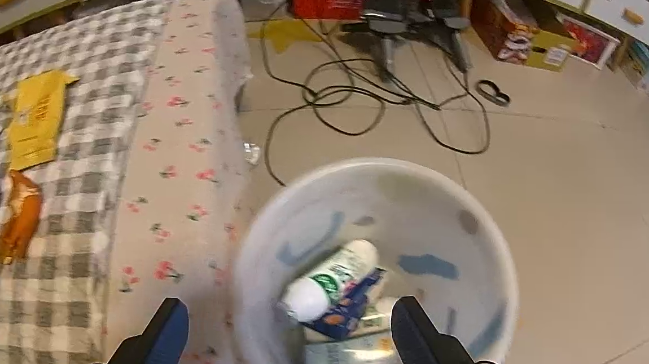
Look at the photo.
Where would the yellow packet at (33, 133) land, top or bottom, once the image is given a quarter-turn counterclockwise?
bottom

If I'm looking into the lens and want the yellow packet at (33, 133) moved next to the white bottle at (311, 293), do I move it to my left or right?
left

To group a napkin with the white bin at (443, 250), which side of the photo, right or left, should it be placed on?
right

